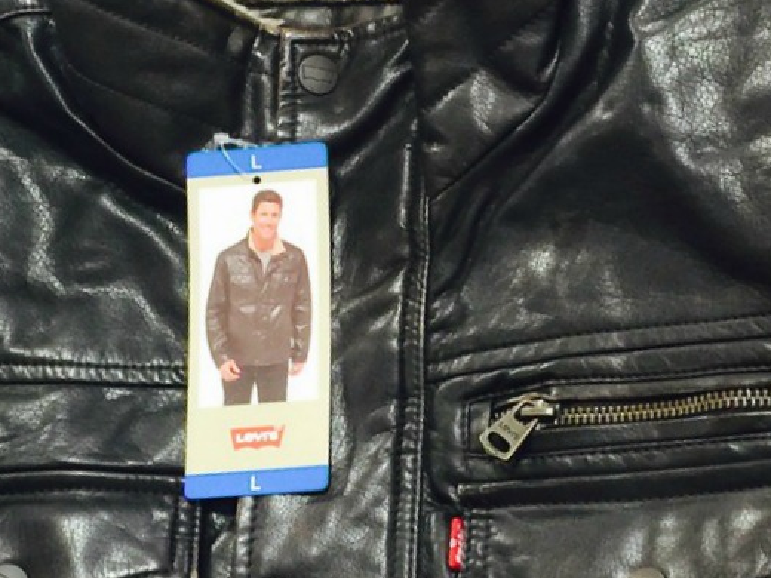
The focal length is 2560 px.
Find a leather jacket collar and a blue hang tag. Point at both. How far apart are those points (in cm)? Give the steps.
Leather jacket collar: pixel (258, 24), depth ≈ 98.6 cm
Blue hang tag: pixel (255, 322), depth ≈ 96.9 cm
Difference across the image ≈ 11.3 cm
Depth difference = 98.6 - 96.9 = 1.7 cm
Distance = sqrt(difference across the image^2 + depth difference^2) = sqrt(11.3^2 + 1.7^2) = 11.4 cm
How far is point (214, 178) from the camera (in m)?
0.984
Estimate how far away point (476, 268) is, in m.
0.952
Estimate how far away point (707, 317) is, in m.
0.907
